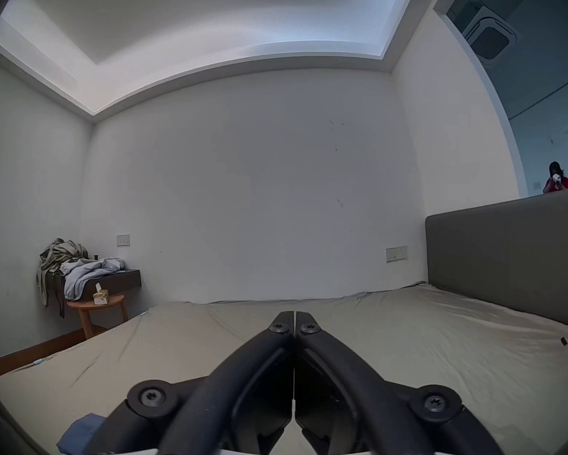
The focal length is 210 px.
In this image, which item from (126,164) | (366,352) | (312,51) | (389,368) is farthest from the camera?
(126,164)

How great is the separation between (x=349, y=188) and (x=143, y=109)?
2.05 meters

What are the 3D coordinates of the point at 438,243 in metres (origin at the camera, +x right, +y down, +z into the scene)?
(1.022, 0.117, 1.124)

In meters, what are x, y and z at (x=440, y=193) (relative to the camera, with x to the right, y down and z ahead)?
(1.057, -0.228, 1.130)

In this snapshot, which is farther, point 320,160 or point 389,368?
point 320,160

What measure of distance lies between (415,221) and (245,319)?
133.3 cm

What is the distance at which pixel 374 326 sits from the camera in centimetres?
82.2

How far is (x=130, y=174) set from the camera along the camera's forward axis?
1.49 m

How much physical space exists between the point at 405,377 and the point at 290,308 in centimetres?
82.5

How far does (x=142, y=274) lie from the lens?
56.56 inches

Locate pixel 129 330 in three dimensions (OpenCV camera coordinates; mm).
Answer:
(-830, 548, 821)

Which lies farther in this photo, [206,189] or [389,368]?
[206,189]

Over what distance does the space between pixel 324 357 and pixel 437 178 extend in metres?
1.53

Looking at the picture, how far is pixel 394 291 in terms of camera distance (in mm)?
1268

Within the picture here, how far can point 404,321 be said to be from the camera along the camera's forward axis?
2.632 ft

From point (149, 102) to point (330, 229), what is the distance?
207.8 centimetres

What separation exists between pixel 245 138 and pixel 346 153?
0.75 meters

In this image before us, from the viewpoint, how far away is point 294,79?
1.45 meters

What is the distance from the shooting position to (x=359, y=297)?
4.108 feet

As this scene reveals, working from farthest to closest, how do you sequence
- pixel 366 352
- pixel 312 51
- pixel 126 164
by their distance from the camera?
pixel 126 164 → pixel 312 51 → pixel 366 352

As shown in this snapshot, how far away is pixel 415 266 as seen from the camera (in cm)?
130.8

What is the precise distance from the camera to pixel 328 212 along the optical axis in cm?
137.5
